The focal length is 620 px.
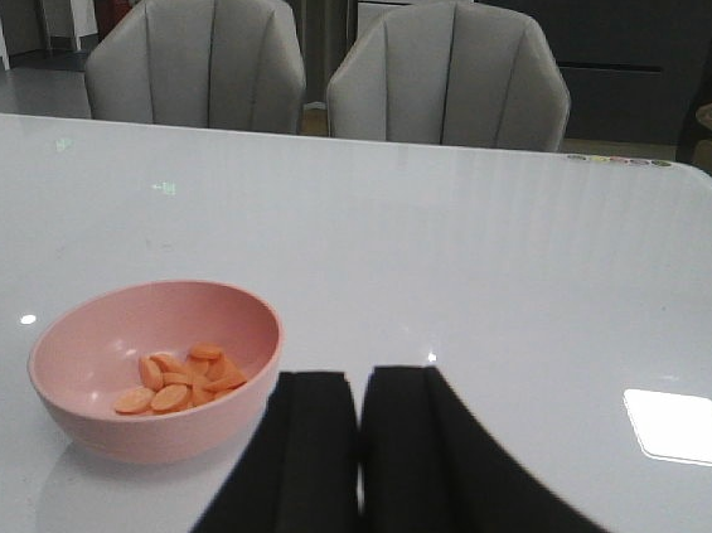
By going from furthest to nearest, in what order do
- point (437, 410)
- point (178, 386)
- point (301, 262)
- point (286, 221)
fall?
1. point (286, 221)
2. point (301, 262)
3. point (178, 386)
4. point (437, 410)

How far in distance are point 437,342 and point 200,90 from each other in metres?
1.075

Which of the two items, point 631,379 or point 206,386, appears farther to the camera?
point 631,379

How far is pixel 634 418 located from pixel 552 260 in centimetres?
21.4

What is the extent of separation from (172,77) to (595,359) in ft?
3.779

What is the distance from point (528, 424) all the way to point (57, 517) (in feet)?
0.867

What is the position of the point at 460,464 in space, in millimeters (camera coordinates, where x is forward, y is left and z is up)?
(84, -14, -26)

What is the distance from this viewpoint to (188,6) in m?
1.314

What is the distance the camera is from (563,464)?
0.356 meters

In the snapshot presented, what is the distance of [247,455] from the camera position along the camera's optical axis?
9.2 cm

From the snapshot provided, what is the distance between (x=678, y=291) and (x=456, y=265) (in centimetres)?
18.6

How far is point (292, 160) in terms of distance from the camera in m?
0.807

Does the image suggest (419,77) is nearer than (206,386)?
No

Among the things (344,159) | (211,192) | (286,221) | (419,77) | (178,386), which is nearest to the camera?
(178,386)

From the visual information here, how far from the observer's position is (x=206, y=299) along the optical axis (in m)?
0.408

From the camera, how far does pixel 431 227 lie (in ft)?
2.093

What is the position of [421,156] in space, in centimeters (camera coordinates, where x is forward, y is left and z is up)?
(84.1, -8.9, 14.9)

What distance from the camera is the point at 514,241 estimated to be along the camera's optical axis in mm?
615

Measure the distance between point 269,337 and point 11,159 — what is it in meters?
0.574

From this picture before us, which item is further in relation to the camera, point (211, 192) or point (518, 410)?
point (211, 192)

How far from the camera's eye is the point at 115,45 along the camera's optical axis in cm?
126.2

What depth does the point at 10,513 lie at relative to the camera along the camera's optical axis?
12.24 inches

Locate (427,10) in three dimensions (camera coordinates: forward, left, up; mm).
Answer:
(1252, -146, 519)
